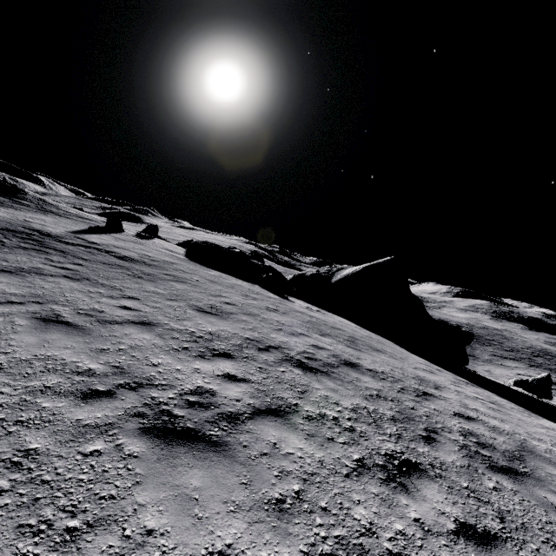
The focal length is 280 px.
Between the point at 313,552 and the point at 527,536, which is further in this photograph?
the point at 527,536

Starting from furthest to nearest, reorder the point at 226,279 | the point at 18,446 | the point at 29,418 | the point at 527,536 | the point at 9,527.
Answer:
the point at 226,279
the point at 527,536
the point at 29,418
the point at 18,446
the point at 9,527

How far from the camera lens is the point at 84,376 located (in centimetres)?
435

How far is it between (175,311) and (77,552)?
263 inches

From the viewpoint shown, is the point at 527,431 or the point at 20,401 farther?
the point at 527,431

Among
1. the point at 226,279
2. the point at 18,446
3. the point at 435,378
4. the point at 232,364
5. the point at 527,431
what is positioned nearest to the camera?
the point at 18,446

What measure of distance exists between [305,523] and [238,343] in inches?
188

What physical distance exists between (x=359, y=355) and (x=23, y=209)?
2601 centimetres

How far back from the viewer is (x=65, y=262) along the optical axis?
10.6 meters

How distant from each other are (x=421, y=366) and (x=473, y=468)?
7.81 metres

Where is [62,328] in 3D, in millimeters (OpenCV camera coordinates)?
(-4377, 1030, 5637)

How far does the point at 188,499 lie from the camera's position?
9.36 ft

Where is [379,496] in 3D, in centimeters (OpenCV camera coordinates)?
(130, 281, 358)

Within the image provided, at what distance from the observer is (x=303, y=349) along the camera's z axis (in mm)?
8430

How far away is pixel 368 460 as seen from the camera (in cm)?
424

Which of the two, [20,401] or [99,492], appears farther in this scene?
[20,401]

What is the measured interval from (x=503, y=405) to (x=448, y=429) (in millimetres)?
5816

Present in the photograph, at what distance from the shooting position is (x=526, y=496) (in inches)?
174

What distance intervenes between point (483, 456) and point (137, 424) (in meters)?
6.15

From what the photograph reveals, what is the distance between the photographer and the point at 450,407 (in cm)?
722

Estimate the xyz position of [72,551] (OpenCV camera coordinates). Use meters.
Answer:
(-1.62, 2.16, 2.20)

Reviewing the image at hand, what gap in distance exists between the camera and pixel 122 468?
3002mm

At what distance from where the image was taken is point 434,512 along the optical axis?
3.56 meters
